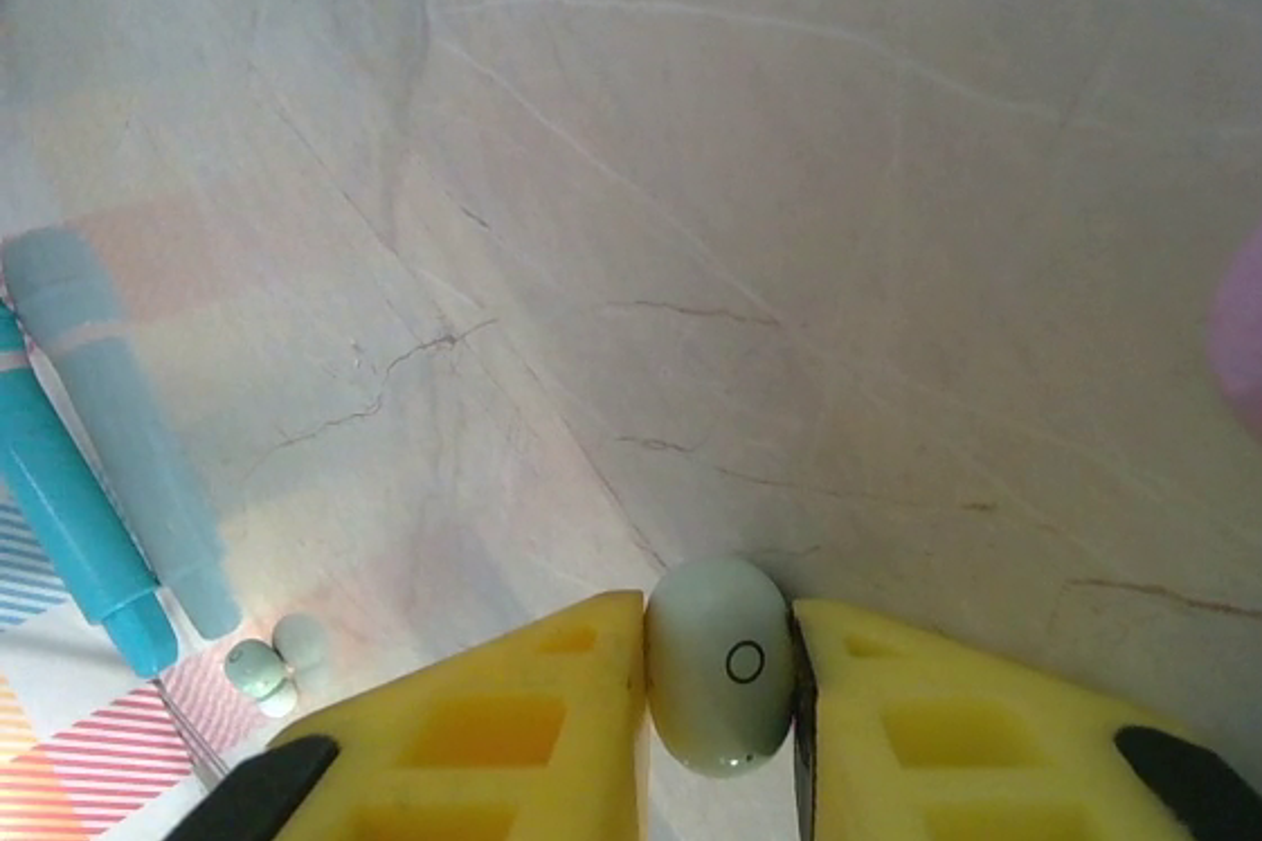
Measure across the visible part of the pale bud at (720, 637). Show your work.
Physical size ≈ 2.1 cm
Endpoints: (720, 558), (720, 776)
Size in the image = 776 − 558 = 218 px
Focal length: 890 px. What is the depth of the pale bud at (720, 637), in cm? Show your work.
Depth = focal length × physical size ÷ size in the image = 890 × 2.1 ÷ 218 = 8.6 cm
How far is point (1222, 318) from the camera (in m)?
0.051
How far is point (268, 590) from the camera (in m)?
0.269
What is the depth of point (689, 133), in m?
0.079
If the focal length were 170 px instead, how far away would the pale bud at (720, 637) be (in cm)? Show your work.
Depth = focal length × physical size ÷ size in the image = 170 × 2.1 ÷ 218 = 1.6 cm
